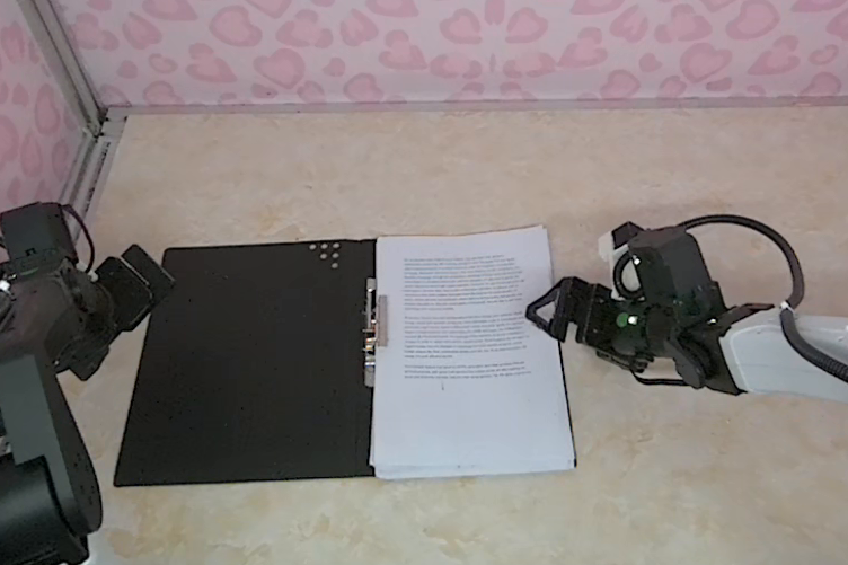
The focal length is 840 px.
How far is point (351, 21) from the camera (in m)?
1.15
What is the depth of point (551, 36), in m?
1.17
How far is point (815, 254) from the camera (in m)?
1.07
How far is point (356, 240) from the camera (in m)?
1.08
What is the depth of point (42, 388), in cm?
49.7
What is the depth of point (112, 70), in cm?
121.6
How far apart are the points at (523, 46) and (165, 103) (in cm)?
54.0
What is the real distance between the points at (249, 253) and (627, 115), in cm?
56.6
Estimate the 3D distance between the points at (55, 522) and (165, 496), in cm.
43.0
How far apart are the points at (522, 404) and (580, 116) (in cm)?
46.0
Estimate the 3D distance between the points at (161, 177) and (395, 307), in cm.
40.5
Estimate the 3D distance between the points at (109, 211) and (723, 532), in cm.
84.8
